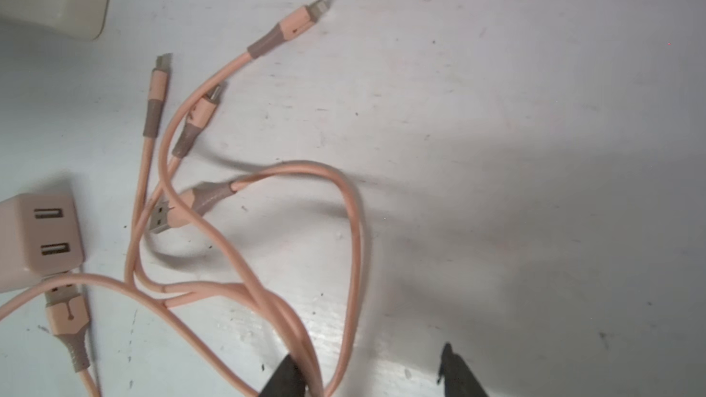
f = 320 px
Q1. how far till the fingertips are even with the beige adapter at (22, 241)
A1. 6.6 cm

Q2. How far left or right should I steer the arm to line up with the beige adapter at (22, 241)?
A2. left: 17.0 cm

